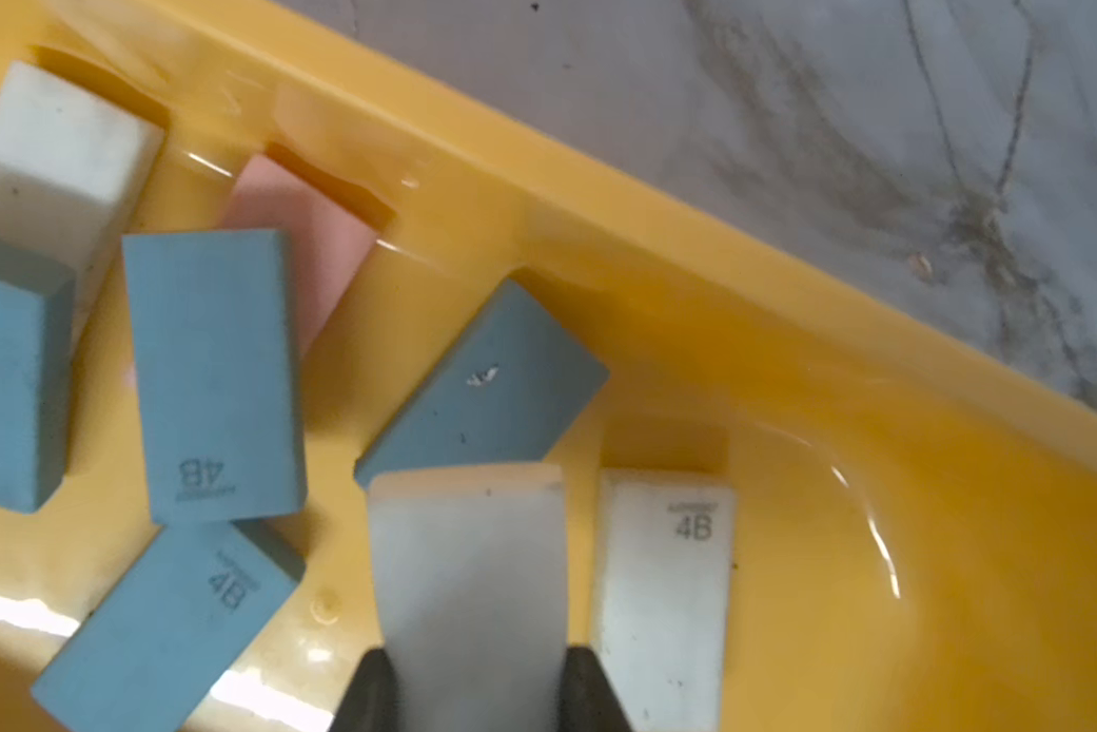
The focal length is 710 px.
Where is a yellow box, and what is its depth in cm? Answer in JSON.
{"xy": [1032, 705], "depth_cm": 11.6}
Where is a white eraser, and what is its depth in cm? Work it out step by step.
Pixel: (463, 525)
Edges: (391, 661), (564, 653)
Apparent size = √((564 - 391)² + (661 - 653)²) = 173 px
Real size ≈ 2.1 cm
Distance = focal length · real size / apparent size = 710 · 2.1 / 173 = 8.6 cm
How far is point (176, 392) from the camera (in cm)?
11.1
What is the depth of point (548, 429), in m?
0.126
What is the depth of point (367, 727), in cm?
7.9
